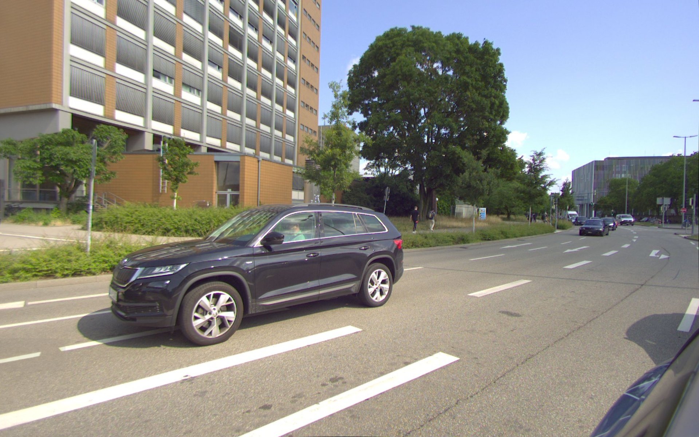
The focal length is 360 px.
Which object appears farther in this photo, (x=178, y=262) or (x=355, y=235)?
(x=355, y=235)

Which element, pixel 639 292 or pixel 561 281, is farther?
pixel 561 281

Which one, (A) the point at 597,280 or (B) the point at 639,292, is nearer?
(B) the point at 639,292

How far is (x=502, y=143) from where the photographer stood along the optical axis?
32.8m

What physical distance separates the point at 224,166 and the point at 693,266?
85.5 ft

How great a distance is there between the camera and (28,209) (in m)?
22.1

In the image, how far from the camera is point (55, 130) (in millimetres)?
24951

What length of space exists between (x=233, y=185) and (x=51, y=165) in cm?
1136

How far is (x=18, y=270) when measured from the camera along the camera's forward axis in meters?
7.56

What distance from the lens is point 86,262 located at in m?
8.14

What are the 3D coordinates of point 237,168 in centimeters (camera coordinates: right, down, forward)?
(-857, -351, 2889)

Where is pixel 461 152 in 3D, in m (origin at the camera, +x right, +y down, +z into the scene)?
(9.09, -4.64, 28.05)

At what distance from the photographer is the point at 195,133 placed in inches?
1468

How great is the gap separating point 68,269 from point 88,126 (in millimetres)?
26366

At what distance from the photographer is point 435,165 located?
2971 centimetres

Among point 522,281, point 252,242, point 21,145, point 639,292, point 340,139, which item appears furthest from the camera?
point 21,145

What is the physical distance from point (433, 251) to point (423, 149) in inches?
691

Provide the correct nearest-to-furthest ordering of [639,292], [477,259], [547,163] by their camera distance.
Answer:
[639,292] → [477,259] → [547,163]

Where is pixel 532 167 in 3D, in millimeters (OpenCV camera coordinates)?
(15726, -3795, 30296)

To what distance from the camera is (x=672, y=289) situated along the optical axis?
7.57m

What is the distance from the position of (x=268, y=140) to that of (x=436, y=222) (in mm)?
27574

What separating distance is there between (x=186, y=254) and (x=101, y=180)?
23694 mm

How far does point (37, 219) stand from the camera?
22.0 metres
